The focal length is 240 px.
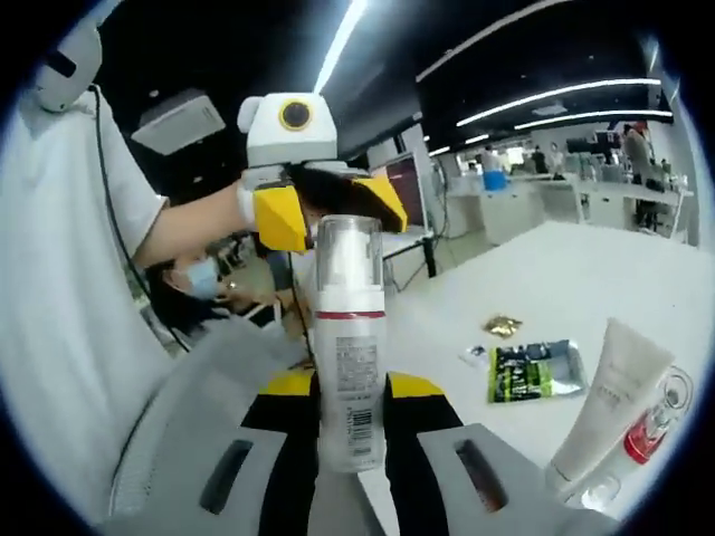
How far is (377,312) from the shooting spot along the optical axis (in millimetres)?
94

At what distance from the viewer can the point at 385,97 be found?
19.72 inches

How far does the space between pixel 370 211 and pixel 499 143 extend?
17.385ft

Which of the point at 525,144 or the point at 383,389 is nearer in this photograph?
the point at 383,389

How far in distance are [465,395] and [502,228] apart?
2.77m

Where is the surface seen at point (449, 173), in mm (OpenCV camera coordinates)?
(2065, -2053, 4492)

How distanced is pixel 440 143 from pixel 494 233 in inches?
113.07

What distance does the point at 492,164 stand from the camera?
3.03 meters

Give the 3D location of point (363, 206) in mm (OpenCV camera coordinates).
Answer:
(6, -35, 128)

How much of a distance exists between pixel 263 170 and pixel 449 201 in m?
3.69

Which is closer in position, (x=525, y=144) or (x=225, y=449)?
(x=225, y=449)

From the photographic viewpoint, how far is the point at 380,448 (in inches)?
3.52

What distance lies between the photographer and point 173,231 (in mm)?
254

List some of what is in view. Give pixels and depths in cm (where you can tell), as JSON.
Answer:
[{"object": "small packet", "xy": [475, 355], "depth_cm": 33.6}, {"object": "white pump bottle", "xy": [350, 335], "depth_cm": 8.8}, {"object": "green sachet", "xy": [534, 371], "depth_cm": 24.4}, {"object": "white table", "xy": [581, 279]}, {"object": "white tube", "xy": [610, 404]}, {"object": "gold wrapper", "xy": [502, 325], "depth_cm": 37.6}]

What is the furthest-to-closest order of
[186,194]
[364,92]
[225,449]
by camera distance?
[186,194]
[364,92]
[225,449]

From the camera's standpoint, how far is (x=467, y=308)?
1.556 feet

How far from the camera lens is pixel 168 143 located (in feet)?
6.29

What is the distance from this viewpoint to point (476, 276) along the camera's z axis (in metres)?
0.61
